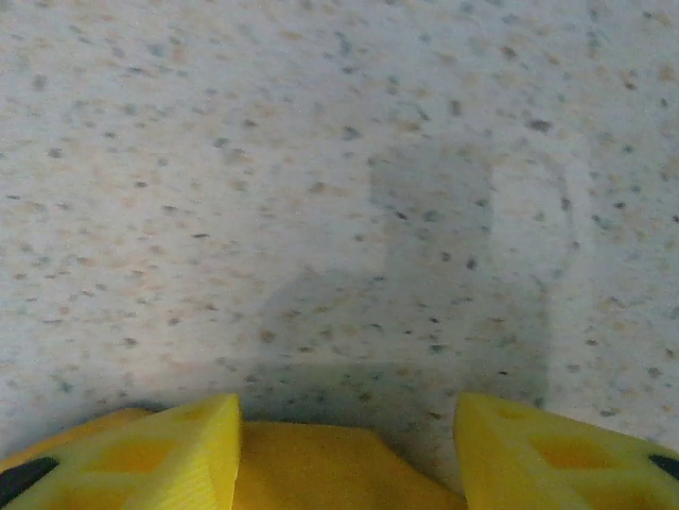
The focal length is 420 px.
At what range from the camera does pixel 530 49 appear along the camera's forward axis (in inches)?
3.36

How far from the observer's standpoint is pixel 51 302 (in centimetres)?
11.9

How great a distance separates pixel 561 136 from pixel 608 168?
12mm

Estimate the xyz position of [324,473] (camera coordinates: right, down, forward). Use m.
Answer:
(-0.004, 0.048, 0.094)

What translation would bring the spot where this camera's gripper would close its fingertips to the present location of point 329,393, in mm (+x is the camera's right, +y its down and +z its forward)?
(-4, 0, 14)

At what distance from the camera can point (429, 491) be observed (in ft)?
0.30

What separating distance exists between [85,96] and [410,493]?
0.12m

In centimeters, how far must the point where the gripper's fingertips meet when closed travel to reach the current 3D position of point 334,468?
1.3

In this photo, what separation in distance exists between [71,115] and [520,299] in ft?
0.40

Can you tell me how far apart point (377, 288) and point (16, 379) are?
11.5 cm

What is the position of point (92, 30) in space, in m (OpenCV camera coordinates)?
(-0.062, -0.057, 0.103)

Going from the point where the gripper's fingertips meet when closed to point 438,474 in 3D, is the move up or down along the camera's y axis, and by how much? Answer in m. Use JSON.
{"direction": "down", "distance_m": 0.020}

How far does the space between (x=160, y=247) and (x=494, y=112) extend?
8.8 cm

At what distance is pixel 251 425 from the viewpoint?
10.6cm

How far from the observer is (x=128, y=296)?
113mm

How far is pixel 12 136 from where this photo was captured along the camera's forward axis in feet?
0.37

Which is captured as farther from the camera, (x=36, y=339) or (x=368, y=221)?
(x=36, y=339)

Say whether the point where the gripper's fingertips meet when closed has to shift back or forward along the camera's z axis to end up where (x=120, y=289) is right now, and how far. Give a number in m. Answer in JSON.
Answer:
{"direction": "forward", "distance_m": 0.021}

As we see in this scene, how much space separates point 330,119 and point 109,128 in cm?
5.8

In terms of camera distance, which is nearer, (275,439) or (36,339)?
(275,439)

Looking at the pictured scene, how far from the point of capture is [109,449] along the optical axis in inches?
2.70

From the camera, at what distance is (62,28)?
4.11 inches

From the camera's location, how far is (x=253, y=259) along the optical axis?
0.10 meters

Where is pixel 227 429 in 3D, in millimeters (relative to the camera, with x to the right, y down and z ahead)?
(-23, 34, 84)

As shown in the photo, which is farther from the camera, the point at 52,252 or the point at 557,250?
the point at 52,252
